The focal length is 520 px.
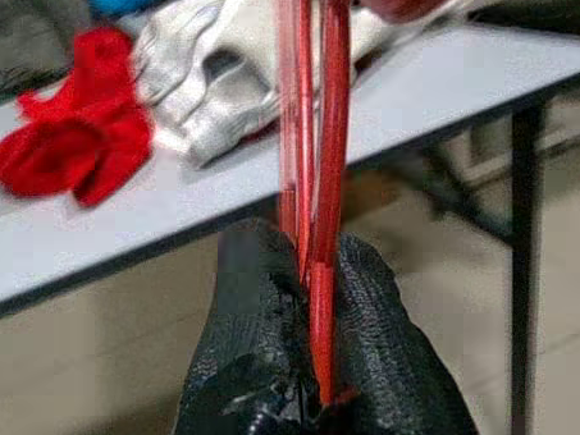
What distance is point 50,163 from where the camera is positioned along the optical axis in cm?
50.5

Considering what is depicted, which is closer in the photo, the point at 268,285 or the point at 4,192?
the point at 268,285

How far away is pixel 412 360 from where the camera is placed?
2.49 inches

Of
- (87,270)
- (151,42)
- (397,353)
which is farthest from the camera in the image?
(151,42)

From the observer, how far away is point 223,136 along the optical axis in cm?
48.1

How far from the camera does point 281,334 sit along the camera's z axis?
0.062 m

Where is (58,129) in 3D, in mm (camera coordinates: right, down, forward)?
(-231, -87, 501)

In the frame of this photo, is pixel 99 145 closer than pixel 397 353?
No

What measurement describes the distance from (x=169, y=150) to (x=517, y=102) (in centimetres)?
36.1

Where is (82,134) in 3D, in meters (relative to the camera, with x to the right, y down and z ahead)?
(-0.210, -0.083, 0.510)

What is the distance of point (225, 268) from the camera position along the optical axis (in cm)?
7.7

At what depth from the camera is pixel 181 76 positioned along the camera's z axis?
64.0 cm

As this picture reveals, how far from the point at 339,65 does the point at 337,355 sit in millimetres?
38

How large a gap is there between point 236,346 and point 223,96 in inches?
19.29

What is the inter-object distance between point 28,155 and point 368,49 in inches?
15.86

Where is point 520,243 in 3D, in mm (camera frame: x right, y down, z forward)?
(288, 33, 670)

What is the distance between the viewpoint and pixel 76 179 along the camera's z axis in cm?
50.1

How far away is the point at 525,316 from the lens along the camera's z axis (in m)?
0.744

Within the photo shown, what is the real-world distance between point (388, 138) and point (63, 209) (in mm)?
317

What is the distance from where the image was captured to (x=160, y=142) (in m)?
0.571

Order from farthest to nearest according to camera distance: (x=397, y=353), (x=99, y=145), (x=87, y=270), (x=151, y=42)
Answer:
(x=151, y=42) → (x=99, y=145) → (x=87, y=270) → (x=397, y=353)

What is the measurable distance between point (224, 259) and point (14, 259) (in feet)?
1.346

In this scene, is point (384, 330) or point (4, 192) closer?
point (384, 330)
